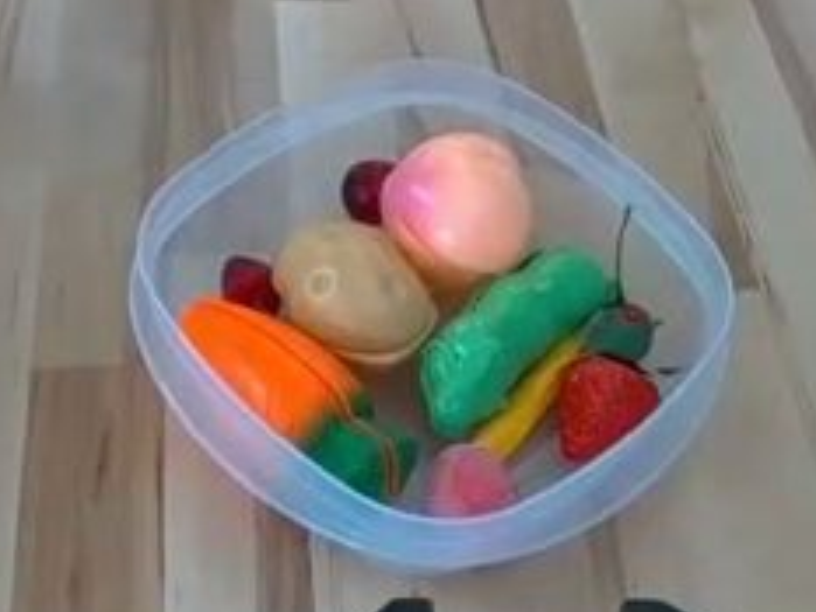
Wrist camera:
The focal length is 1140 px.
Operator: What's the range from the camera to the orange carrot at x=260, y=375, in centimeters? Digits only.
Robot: 33.8
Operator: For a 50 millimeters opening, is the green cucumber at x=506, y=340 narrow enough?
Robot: yes
